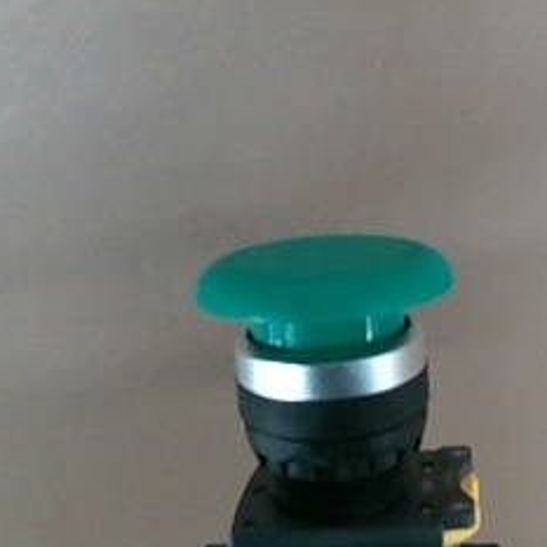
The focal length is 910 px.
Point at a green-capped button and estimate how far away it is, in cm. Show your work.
Location: (306, 292)
Edges: (196, 293), (442, 293)
Size in the image = 442 - 196 = 246 px
Actual size ≈ 3.9 cm
Distance = focal length × actual size / size in the image = 910 × 3.9 / 246 = 14.4 cm
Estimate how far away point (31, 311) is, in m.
0.336
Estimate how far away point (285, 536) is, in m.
0.138
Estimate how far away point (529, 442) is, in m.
0.329
